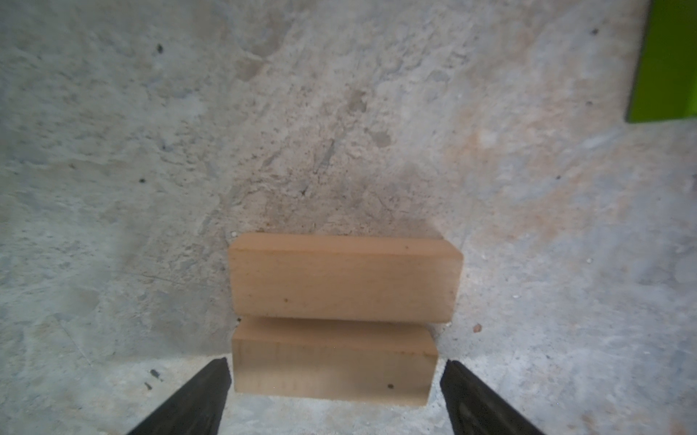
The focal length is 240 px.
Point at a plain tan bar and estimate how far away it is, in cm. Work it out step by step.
Location: (334, 361)
Edge pixels: (232, 356), (436, 366)
Size in the image = √((436 - 232)² + (366 - 356)²) = 204 px
Actual size ≈ 7.4 cm
Distance from the camera = focal length · actual size / size in the image = 240 · 7.4 / 204 = 8.7 cm
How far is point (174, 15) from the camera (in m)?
0.071
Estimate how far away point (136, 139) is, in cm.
8.1
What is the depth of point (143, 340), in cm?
10.5
